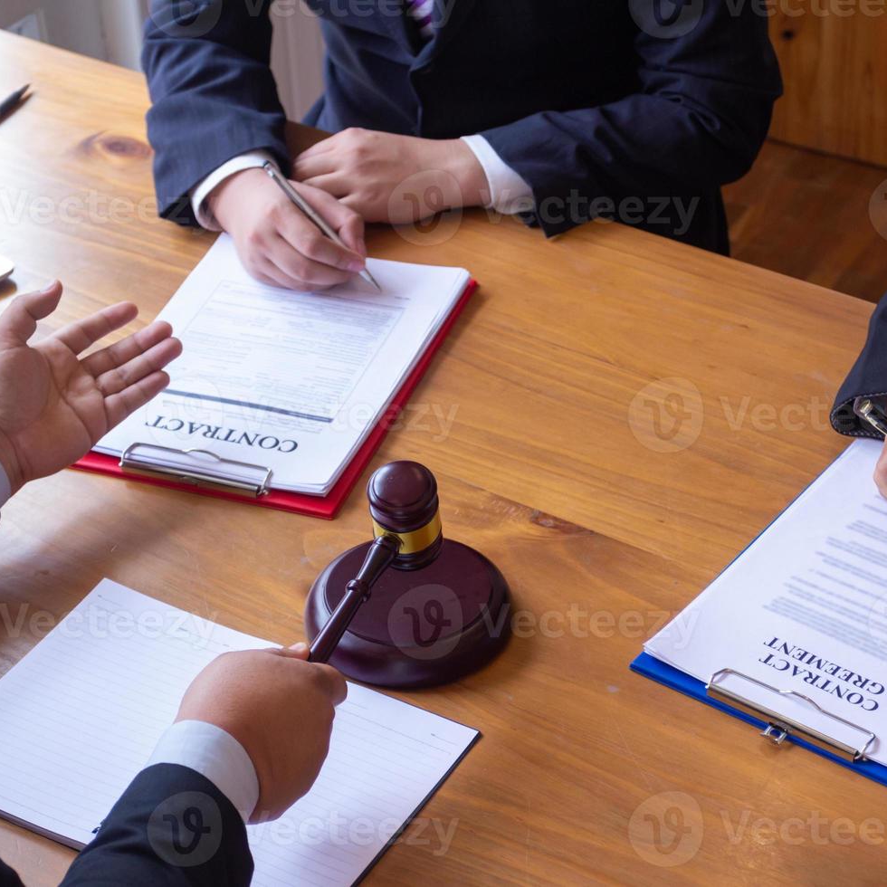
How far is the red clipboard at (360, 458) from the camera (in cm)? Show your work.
Opposite edges: (74, 468), (478, 285)
Physical size ≈ 37.6 cm
Size in the image = √((478 − 74)² + (468 − 285)²) = 444 px
Focal length ≈ 1270 px
Distance = focal length × physical size / size in the image = 1270 × 37.6 / 444 = 107.5 cm
